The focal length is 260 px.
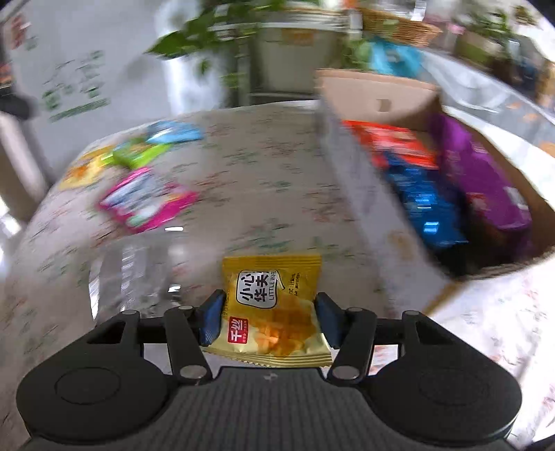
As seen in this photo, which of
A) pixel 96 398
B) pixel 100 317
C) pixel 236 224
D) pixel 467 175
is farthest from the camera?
pixel 236 224

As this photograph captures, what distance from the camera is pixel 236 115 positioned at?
1.245 ft

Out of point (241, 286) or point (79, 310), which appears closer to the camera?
point (241, 286)

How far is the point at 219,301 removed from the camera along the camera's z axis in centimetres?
12.3

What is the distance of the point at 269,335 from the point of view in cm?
11.7

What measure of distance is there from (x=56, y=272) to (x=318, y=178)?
272 mm

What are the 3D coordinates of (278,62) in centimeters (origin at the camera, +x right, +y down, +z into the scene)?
(2.1, -43.3, 53.5)

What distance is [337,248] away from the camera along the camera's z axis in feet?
0.63

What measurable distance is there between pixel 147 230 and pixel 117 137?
28.6 cm

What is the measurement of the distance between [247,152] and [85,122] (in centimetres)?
40.9

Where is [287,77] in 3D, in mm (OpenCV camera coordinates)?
(45, -403, 564)

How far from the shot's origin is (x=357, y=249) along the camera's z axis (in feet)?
0.63

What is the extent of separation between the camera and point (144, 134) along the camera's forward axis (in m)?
0.36

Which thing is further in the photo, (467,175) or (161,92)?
(161,92)

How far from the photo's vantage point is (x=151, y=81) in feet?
1.11

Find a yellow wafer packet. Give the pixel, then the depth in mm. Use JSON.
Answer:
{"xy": [274, 312], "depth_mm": 125}

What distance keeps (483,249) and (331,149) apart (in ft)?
0.60

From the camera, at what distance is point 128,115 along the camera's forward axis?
1.285 feet
